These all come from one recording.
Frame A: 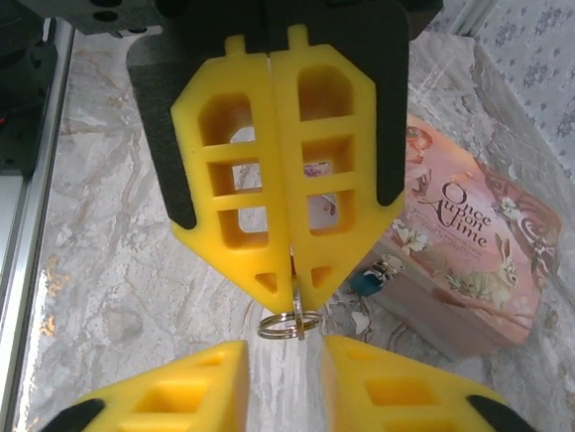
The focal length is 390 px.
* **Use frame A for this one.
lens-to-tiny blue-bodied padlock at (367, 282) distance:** 37.0cm
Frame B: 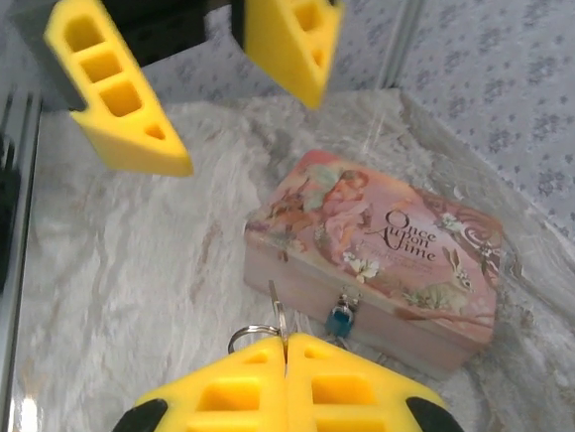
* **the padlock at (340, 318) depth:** 38.1cm
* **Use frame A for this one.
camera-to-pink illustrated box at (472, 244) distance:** 36.0cm
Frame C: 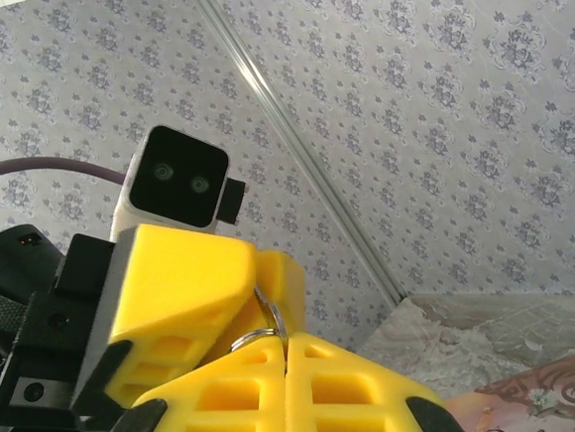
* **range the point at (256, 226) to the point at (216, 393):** 76.1cm
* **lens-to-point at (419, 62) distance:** 58.9cm
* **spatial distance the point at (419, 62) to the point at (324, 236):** 43.8cm
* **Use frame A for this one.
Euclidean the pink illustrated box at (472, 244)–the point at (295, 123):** 33.4cm
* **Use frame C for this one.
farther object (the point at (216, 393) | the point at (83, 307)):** the point at (83, 307)
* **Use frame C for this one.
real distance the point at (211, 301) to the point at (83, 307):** 7.8cm
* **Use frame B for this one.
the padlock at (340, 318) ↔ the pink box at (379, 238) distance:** 9.0cm
